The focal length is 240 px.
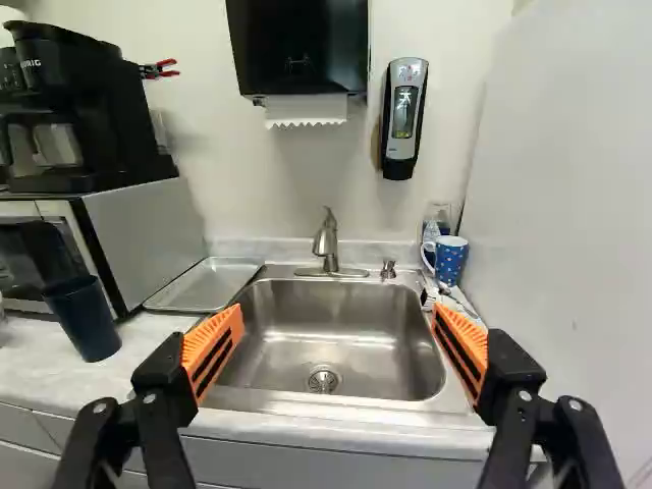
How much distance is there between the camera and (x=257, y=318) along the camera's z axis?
81.7 cm

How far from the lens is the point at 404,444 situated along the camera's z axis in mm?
365

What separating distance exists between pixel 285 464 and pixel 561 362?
472 mm

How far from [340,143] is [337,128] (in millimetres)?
42

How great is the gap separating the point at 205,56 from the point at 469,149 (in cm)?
83.7

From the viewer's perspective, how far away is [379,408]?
0.406 m

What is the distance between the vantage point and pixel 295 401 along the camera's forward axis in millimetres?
419

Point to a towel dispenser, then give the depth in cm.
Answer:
[296,46], 50.3 cm

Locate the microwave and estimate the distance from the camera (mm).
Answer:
[148,238], 656 mm

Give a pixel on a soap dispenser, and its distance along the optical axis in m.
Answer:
(404, 116), 0.648 m

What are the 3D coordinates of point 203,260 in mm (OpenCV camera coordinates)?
(-489, 22, 899)

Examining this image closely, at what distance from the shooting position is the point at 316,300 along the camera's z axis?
0.826 metres

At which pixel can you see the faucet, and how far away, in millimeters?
(328, 242), 596 millimeters

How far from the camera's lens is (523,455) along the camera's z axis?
8.2cm

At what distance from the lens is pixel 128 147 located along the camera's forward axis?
0.608 metres

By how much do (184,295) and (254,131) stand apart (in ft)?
1.831

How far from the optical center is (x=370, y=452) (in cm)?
38.0

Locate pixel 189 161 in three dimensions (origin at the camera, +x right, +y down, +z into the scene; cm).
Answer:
(-50.5, -32.4, 84.1)

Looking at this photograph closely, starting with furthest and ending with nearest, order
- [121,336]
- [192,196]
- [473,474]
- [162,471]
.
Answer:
1. [192,196]
2. [121,336]
3. [473,474]
4. [162,471]

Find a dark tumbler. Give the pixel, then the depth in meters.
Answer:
(84, 322), 0.465 meters

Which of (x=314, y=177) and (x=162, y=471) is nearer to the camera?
(x=162, y=471)

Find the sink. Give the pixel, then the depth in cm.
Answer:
(342, 350), 78.9 cm

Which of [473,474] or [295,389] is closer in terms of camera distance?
[473,474]
